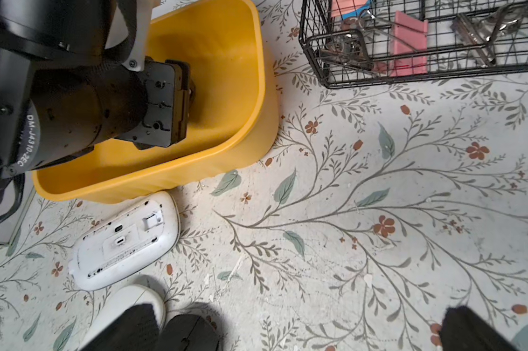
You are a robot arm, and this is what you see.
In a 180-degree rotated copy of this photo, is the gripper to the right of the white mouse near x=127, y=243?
no
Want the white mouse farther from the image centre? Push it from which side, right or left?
right
